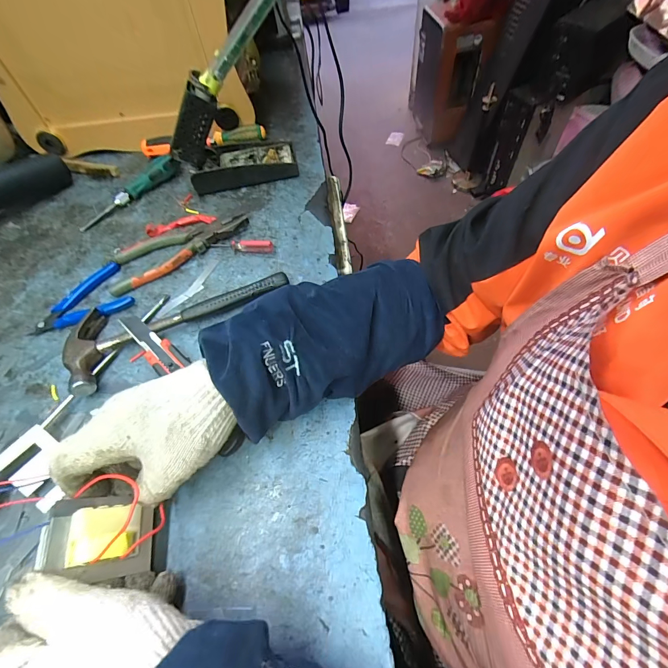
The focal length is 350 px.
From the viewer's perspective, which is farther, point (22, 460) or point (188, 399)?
point (22, 460)

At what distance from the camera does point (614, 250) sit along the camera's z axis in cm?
19.8

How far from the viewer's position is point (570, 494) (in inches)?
5.82

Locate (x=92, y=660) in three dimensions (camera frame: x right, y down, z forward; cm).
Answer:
(-13.2, 17.8, 19.2)

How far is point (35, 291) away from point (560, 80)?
1764 millimetres

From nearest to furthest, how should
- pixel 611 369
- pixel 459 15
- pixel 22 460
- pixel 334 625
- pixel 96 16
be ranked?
pixel 611 369 → pixel 334 625 → pixel 22 460 → pixel 96 16 → pixel 459 15

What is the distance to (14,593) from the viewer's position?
0.21 meters

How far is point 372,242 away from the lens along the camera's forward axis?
5.170 feet

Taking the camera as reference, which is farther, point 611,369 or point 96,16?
point 96,16

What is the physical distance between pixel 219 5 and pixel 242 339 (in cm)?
45.5

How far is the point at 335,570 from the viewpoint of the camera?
0.28 metres

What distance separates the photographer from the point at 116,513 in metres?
0.26

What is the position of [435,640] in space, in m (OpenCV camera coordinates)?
(0.088, 0.265, 0.304)

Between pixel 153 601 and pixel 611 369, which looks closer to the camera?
pixel 611 369

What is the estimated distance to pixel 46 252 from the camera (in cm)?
50.3

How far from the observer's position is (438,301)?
343mm

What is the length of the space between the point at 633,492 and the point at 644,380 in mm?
66

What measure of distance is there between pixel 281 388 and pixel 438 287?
176 millimetres

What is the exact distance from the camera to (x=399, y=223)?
167.4 cm

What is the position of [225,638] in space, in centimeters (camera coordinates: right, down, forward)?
(-5.8, 16.1, 18.6)

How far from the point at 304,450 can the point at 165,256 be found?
32.4cm

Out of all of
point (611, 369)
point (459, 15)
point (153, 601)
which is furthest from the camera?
point (459, 15)

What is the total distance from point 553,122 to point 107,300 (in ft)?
5.79
